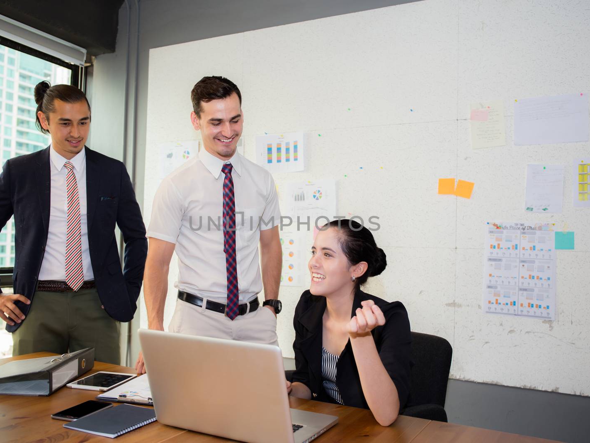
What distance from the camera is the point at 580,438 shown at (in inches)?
91.6

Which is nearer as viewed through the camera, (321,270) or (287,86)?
(321,270)

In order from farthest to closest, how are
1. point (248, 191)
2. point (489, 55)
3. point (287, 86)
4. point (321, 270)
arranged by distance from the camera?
point (287, 86) → point (489, 55) → point (248, 191) → point (321, 270)

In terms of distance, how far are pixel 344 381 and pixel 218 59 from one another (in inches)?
93.5

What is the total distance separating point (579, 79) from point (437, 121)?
0.66m

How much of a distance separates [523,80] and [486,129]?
11.3 inches

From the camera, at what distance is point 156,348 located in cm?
115

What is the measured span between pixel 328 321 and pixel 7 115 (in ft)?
8.87

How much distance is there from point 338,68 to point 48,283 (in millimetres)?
1926

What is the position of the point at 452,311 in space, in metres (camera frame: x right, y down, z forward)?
(0.81, 0.46, 2.57)

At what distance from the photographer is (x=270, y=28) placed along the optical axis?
311cm

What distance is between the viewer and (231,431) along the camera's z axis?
111cm

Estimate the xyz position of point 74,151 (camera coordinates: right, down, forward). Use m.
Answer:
(-1.04, -0.33, 2.30)

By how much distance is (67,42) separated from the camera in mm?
3493

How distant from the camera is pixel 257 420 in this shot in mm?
1067

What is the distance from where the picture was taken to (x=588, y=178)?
2.32 meters

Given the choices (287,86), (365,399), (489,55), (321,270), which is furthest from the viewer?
(287,86)

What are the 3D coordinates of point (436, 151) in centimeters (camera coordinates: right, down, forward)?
(75, -37, 263)

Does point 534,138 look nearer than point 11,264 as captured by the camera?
Yes

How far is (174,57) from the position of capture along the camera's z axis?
343cm

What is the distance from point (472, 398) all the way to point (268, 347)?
1920 millimetres

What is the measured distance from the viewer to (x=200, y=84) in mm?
1997

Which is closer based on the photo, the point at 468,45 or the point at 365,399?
the point at 365,399
